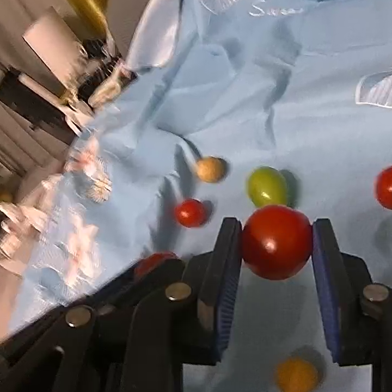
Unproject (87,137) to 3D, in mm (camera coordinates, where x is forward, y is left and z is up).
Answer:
(611, 210, 103)

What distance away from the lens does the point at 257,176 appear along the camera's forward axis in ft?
0.86

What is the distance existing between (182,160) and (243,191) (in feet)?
0.26

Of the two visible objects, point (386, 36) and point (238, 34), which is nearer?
point (386, 36)

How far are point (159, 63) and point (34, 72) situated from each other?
3.446 feet

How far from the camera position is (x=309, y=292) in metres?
0.21

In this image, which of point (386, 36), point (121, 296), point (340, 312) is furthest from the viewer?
point (386, 36)

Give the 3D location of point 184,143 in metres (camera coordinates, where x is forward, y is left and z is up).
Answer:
(0.354, 0.013, 0.055)

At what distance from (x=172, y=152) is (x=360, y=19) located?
0.929ft

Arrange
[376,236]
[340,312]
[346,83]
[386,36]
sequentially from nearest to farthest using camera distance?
[340,312] → [376,236] → [346,83] → [386,36]

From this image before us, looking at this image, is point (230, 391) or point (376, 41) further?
point (376, 41)

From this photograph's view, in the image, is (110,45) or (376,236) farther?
(110,45)

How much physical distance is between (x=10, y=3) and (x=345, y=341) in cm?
159.6

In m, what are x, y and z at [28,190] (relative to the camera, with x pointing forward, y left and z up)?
(2.045, 1.131, -0.003)

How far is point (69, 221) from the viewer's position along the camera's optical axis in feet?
1.50

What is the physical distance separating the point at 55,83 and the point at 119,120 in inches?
41.87

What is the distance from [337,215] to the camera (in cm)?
23.0

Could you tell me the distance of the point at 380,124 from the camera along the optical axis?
23.4 centimetres

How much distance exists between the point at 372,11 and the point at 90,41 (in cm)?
65.6

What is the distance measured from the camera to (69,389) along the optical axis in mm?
56

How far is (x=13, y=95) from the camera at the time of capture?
1213 millimetres

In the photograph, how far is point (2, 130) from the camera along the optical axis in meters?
1.84

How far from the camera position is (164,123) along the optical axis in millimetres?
447
